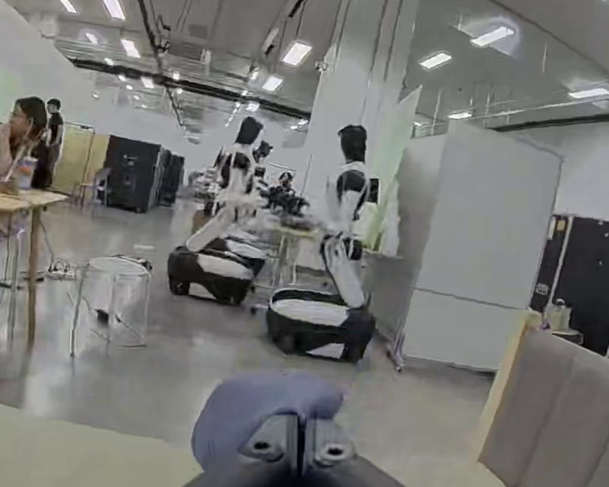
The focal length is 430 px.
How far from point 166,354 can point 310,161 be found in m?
3.88

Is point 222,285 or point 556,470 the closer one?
point 556,470

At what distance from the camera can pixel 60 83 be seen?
295.25 inches

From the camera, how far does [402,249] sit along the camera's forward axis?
3242 mm

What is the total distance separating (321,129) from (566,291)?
361.5 cm

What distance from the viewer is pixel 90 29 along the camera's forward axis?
755.3 centimetres

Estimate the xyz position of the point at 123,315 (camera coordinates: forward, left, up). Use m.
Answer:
(2.604, 1.161, -0.464)

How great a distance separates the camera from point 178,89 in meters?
7.93

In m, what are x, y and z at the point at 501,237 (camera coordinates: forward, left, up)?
(2.886, -1.412, 0.042)

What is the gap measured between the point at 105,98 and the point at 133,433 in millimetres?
8078

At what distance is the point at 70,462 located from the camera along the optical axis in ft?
1.96

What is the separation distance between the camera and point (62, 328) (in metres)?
2.16

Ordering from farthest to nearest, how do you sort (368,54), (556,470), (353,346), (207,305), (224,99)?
1. (224,99)
2. (368,54)
3. (207,305)
4. (353,346)
5. (556,470)

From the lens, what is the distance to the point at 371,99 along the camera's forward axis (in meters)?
5.61

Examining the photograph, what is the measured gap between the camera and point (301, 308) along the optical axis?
8.989 feet

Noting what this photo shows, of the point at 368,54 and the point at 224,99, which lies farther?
the point at 224,99

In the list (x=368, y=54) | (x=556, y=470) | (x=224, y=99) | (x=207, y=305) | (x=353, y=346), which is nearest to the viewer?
(x=556, y=470)

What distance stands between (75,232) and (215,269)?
242.5cm

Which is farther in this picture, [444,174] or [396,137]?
[396,137]

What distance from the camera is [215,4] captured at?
7.91m

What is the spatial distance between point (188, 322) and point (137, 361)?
0.80 meters

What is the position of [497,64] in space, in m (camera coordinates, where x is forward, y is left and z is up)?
(7.374, -3.737, 3.471)

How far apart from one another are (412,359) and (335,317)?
2.462 feet
